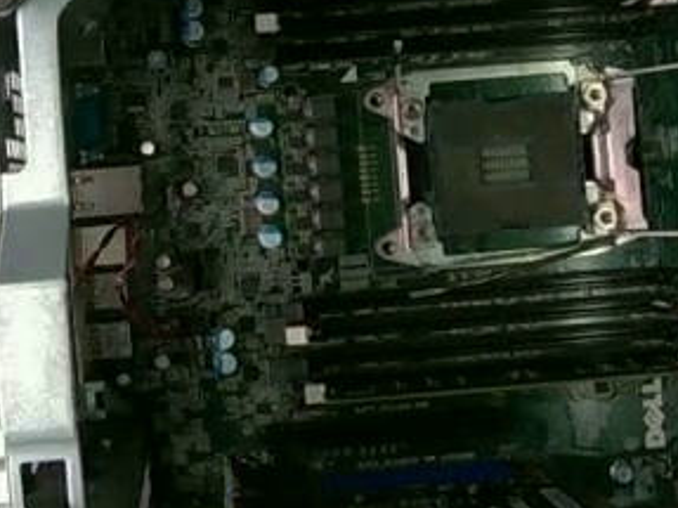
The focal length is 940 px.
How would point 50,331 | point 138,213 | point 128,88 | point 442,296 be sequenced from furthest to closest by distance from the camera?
point 442,296 > point 128,88 > point 138,213 > point 50,331

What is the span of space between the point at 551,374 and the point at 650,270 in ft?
0.181

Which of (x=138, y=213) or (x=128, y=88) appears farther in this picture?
(x=128, y=88)

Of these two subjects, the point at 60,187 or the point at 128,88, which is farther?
the point at 128,88

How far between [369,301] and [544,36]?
0.121 m

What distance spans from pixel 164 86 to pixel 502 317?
0.508 ft

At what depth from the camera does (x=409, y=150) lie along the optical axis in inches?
14.18

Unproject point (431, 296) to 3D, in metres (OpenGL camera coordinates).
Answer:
(0.034, -0.015, -0.365)

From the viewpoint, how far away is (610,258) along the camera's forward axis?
37.6 centimetres

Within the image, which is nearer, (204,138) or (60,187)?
(60,187)

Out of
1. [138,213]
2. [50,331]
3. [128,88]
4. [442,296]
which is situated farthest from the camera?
[442,296]

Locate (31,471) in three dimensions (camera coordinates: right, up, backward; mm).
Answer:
(-67, -48, -202)

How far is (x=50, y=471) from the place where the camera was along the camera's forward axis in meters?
0.202

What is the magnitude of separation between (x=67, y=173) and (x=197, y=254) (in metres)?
0.133

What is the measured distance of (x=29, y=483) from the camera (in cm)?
20.2

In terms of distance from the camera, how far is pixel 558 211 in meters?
0.370

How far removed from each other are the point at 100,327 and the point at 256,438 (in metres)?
0.074

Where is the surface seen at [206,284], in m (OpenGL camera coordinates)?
(-0.050, -0.011, -0.352)

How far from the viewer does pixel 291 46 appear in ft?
1.146

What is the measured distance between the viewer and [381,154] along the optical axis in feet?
1.178

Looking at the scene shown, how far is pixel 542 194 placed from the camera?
0.369m

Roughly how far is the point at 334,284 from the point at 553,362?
3.46 inches

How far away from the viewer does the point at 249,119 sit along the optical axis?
13.63 inches
